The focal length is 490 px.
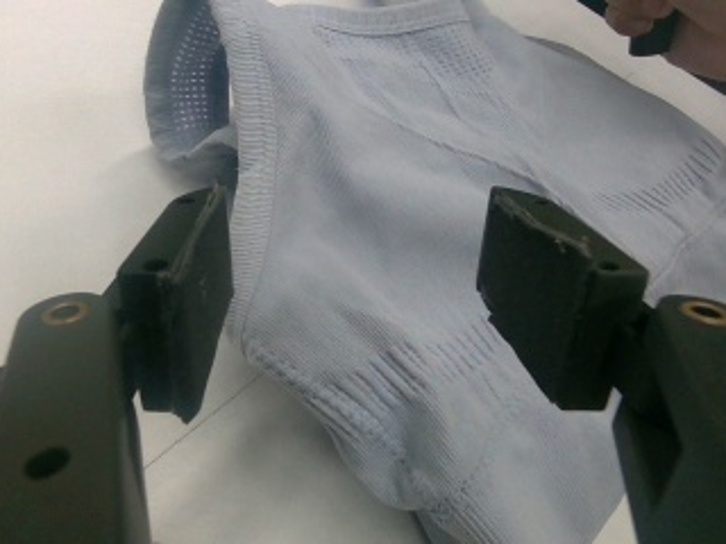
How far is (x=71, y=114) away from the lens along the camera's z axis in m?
0.215

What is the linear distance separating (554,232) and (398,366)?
85mm

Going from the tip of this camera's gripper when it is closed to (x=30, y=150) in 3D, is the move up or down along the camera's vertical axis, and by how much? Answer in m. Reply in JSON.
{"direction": "up", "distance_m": 0.047}

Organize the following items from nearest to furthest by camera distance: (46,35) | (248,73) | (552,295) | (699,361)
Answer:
(699,361)
(552,295)
(248,73)
(46,35)

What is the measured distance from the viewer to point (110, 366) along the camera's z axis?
6.4 cm

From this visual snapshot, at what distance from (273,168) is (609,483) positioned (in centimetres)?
17.3

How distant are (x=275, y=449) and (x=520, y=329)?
0.329 feet

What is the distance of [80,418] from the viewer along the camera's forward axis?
55mm

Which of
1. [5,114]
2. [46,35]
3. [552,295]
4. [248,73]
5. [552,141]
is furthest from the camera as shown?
[552,141]

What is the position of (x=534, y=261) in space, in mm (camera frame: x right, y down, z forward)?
(33, -2, 97)

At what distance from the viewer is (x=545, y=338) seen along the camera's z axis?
95 millimetres

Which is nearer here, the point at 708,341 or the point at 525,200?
the point at 708,341

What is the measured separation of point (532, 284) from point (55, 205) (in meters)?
0.182

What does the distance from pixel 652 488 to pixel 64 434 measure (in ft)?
0.254

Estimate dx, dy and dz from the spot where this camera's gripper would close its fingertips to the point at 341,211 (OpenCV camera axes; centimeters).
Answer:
(-0.5, -1.8, 8.1)

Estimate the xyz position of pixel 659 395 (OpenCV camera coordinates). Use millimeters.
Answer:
(43, 18, 76)

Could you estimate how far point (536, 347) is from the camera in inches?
3.85

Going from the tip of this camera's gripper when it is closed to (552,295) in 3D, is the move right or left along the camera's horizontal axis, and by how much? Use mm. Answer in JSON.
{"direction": "right", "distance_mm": 38}

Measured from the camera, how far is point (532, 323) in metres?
0.099

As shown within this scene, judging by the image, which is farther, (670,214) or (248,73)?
(670,214)

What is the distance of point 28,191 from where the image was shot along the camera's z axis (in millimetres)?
187

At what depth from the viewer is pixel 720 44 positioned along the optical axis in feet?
1.037

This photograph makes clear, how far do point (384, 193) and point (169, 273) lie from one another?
0.426 feet

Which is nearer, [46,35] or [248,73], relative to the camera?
[248,73]

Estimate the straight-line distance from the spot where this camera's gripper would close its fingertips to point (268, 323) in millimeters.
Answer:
57

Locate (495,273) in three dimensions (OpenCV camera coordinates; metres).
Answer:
(0.029, 0.000, 0.110)

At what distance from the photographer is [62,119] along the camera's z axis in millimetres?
212
